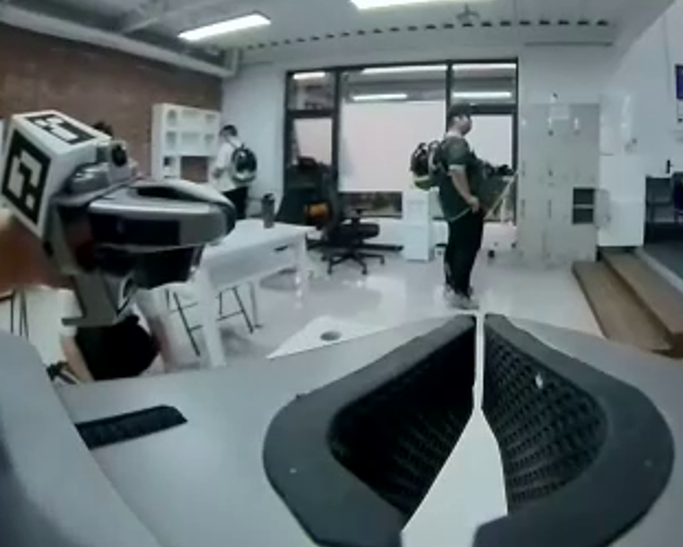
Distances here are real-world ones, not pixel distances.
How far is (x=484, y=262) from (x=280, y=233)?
2.493 metres

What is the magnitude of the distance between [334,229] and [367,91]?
200.3 centimetres

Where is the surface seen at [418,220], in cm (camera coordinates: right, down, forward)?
(87.5, -59.3, 385.1)

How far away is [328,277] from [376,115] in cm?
228.5

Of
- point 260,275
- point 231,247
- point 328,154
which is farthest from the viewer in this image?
point 328,154

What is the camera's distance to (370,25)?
3.453 m

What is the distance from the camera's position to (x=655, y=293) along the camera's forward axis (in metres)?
1.829

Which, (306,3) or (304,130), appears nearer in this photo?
(306,3)

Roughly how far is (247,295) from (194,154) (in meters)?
2.897

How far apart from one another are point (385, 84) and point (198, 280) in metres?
3.625

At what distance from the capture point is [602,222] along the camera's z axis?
267.3 cm

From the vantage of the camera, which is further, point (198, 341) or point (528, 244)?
point (528, 244)

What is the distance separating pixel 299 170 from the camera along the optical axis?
4.372m

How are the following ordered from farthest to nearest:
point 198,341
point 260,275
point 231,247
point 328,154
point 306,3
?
point 328,154 → point 306,3 → point 198,341 → point 260,275 → point 231,247

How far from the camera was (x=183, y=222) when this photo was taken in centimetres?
24.9

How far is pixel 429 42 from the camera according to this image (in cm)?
341.2

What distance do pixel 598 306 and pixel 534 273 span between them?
1102 millimetres

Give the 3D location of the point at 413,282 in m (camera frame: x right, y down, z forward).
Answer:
(0.699, 0.104, 3.359)

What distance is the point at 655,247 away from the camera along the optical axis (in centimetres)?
245.3

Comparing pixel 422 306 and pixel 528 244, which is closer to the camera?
pixel 422 306

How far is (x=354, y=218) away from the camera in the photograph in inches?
153.14

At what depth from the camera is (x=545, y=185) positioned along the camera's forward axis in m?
2.926

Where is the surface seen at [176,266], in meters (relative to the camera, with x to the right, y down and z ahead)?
(-0.142, 0.000, 0.305)
